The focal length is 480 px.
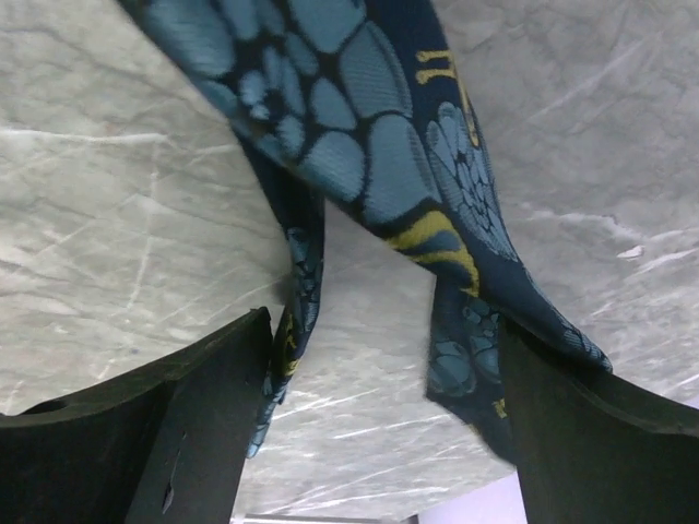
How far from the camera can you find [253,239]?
5.53 inches

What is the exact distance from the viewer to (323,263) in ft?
0.49

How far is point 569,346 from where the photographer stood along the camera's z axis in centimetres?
9.8

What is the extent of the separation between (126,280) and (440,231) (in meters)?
0.10

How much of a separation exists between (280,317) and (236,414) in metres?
0.05

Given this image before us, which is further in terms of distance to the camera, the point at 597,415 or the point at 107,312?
the point at 107,312

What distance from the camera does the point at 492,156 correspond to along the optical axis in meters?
0.12

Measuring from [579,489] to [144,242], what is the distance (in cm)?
12.1

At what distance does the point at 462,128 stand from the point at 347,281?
2.89 inches

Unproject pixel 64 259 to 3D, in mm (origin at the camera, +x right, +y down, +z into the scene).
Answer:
(-78, -1, 139)

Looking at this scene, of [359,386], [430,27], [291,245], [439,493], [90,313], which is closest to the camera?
[430,27]

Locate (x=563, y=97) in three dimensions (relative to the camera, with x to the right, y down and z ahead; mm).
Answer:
(53, -41, 112)

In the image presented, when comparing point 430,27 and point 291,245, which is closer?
point 430,27

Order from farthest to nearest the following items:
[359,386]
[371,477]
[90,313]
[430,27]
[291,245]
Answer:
[371,477] > [359,386] > [90,313] > [291,245] > [430,27]

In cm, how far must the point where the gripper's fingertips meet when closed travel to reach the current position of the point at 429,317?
3.8

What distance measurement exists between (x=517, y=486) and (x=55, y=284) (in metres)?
0.37

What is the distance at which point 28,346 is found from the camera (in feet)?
0.55

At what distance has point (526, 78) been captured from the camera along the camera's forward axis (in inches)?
4.23

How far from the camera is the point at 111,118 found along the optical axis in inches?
4.26

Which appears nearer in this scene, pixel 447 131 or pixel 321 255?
pixel 447 131

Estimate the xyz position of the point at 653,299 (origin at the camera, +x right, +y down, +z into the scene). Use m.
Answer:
(0.130, 0.016, 0.189)

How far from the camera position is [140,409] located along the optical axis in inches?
3.12

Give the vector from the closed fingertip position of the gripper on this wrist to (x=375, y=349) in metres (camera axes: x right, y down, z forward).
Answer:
(0.001, 0.018, 0.045)

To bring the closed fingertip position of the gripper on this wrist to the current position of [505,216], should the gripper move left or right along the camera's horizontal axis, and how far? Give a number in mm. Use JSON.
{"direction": "right", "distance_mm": 38}

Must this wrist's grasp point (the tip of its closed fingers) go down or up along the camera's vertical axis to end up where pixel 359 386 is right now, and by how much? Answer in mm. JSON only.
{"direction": "down", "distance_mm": 39}

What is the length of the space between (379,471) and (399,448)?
40 mm

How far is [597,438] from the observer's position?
0.223 ft
